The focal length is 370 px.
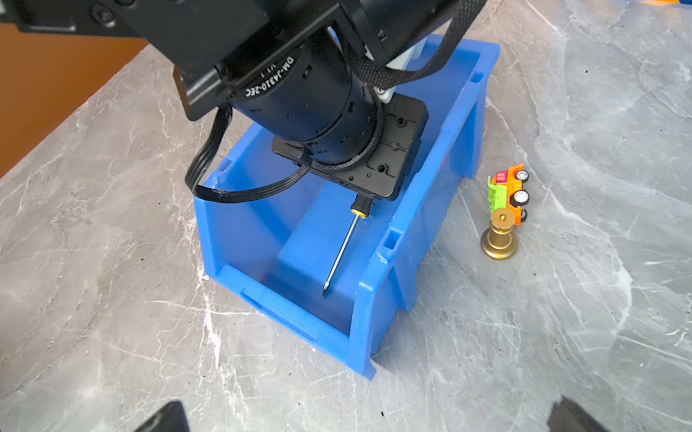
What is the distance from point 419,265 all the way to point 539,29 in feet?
1.062

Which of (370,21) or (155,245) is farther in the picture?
(155,245)

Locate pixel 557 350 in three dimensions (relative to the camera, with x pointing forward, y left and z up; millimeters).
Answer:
(260, -156, -92)

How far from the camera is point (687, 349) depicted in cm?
23.9

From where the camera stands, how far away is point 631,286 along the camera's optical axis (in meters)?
0.267

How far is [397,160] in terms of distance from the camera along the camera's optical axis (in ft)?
0.795

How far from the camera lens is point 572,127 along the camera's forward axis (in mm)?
348

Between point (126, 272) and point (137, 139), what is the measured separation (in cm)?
19.4

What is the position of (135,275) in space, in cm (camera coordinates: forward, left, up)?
(39.5, 21.6, -5.7)

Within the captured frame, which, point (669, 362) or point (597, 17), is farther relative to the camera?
point (597, 17)

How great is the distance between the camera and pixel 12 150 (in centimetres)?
59.0

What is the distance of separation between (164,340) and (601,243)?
1.280ft

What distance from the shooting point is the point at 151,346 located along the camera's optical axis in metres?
0.349

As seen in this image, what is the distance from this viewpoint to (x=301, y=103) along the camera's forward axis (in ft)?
0.561

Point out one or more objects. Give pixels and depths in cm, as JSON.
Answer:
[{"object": "screwdriver", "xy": [344, 247], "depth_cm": 34.4}, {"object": "bin", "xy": [382, 268], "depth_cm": 20.8}]

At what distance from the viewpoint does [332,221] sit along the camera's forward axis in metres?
0.365

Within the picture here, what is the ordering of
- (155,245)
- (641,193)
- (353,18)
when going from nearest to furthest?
(353,18)
(641,193)
(155,245)

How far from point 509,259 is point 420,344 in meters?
0.101
